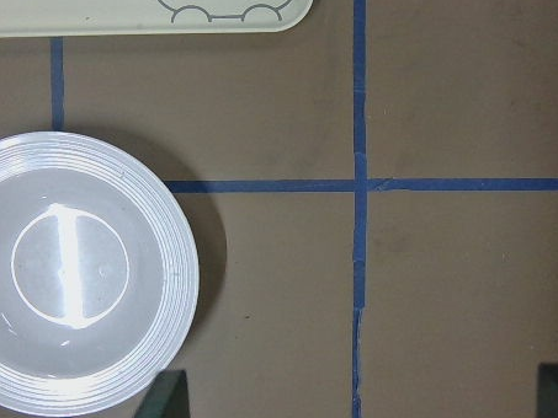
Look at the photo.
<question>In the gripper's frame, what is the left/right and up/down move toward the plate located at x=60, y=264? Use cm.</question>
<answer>left by 22.2 cm, down by 5.2 cm</answer>
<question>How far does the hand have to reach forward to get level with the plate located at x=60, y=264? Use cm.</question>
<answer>30.5 cm</answer>
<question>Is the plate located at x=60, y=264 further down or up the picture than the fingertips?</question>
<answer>up</answer>
